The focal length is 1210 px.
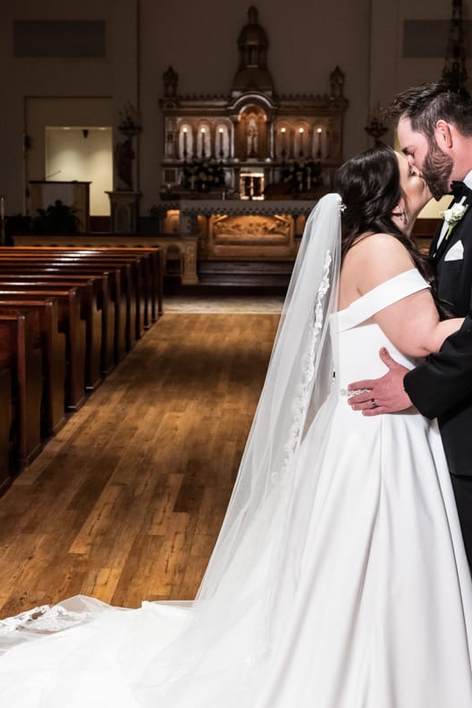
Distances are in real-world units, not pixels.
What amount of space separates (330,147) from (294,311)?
16024 mm

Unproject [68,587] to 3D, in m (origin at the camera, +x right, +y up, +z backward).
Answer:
(-0.56, -0.79, -4.04)

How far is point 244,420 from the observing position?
6893mm

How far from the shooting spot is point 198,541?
15.0 feet

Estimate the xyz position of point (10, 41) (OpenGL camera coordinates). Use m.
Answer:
(-3.46, 4.79, -18.61)

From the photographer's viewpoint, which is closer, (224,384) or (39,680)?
(39,680)

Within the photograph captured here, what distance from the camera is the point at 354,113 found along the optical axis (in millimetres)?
18657

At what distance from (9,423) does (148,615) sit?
2.22 metres

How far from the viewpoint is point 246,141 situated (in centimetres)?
1847

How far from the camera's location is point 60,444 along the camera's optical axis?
623 centimetres

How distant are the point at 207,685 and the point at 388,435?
2.38 ft

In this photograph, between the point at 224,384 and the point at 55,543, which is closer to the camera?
the point at 55,543

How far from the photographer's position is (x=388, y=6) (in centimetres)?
1811

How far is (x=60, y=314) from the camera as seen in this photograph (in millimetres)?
7012

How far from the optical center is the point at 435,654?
2.59 metres

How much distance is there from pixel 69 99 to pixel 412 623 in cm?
1758

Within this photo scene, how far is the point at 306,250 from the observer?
281 cm

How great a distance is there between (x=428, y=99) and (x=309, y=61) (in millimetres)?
16528

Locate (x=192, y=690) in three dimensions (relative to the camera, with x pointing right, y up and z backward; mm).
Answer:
(-102, -792, -2809)

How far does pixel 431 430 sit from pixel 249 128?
1612cm

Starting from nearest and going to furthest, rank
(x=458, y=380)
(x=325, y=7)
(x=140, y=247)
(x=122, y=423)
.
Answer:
(x=458, y=380), (x=122, y=423), (x=140, y=247), (x=325, y=7)

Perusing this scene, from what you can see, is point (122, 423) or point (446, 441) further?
point (122, 423)

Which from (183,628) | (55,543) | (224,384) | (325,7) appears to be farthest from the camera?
(325,7)
